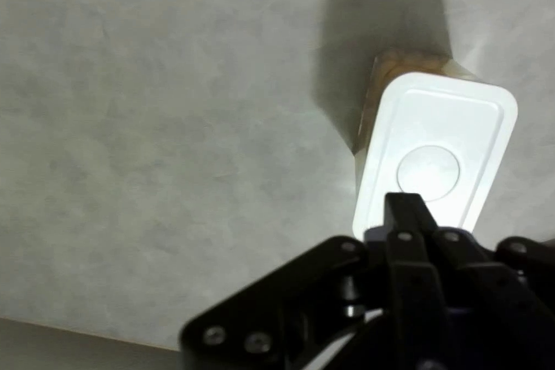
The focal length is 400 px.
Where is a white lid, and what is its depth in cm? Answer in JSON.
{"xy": [447, 117], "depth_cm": 30.9}
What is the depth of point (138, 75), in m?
0.47
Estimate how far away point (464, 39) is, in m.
0.44
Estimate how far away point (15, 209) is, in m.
0.56
